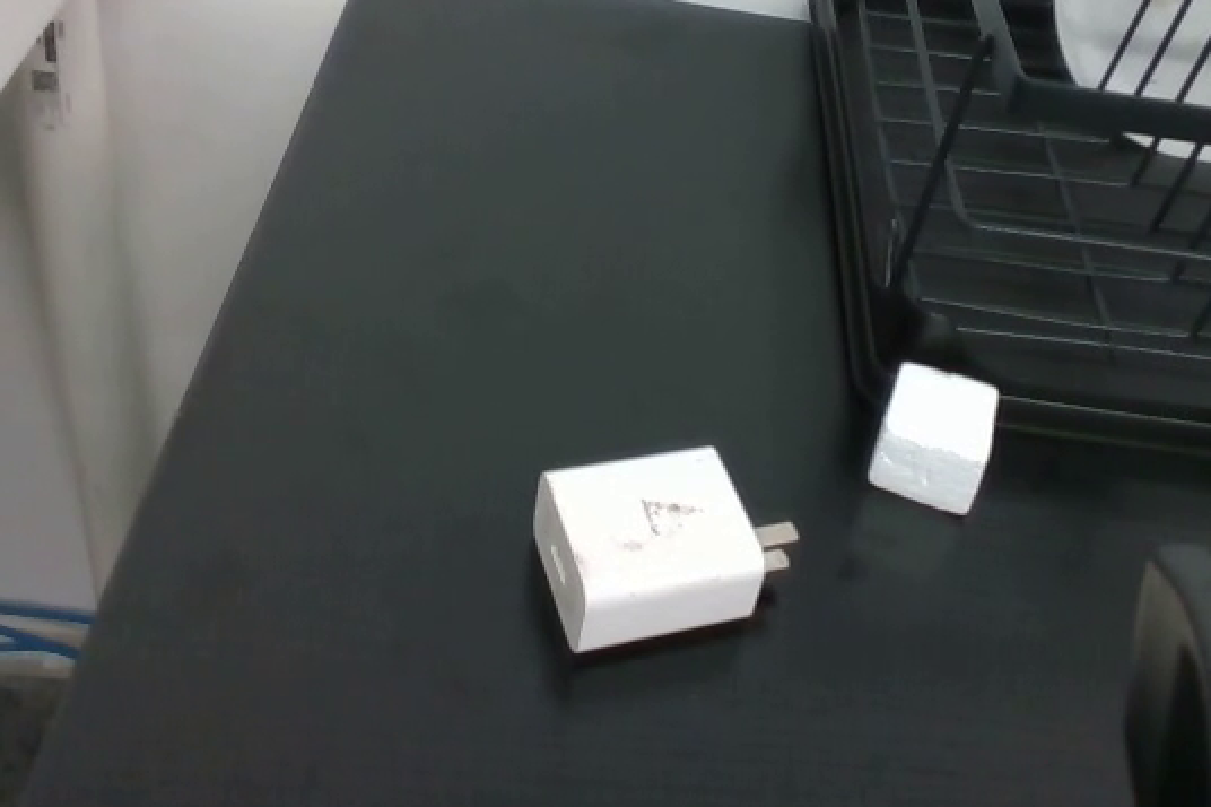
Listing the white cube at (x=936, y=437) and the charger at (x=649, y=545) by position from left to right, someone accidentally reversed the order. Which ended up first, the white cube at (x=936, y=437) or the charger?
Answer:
The white cube.
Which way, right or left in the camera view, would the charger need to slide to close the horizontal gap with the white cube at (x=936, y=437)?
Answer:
Right.
